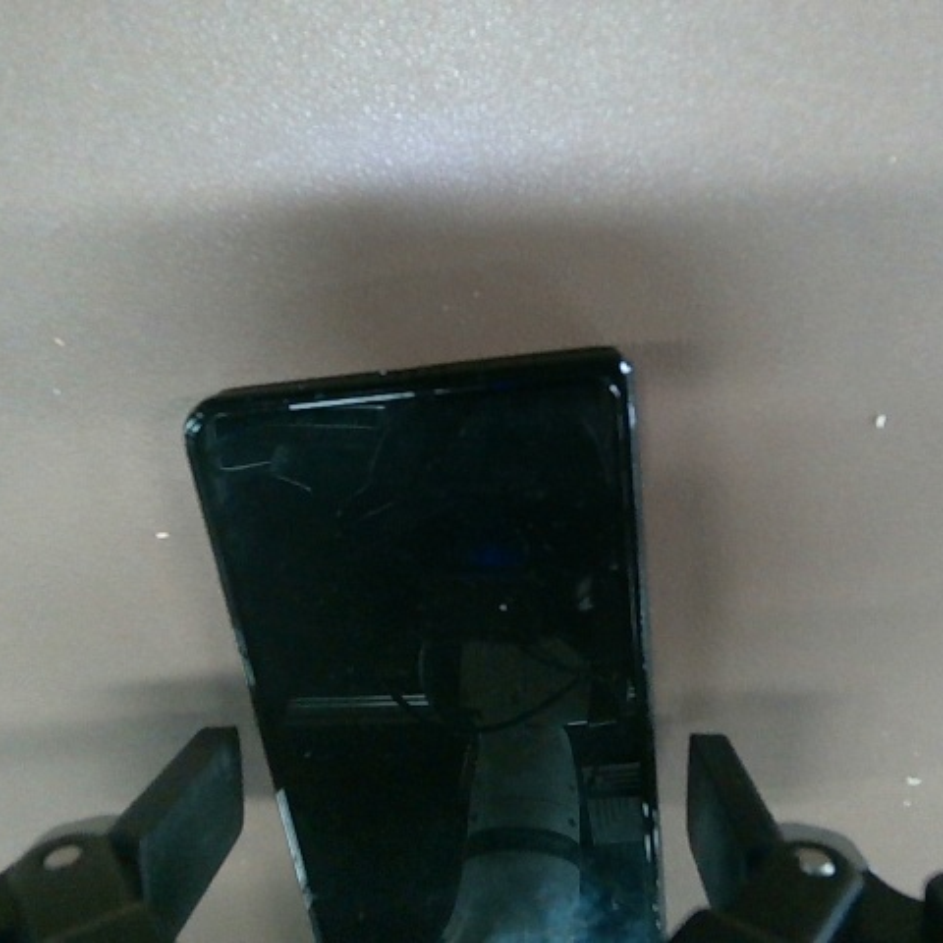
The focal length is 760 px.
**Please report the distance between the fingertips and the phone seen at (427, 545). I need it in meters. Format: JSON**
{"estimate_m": 0.065}

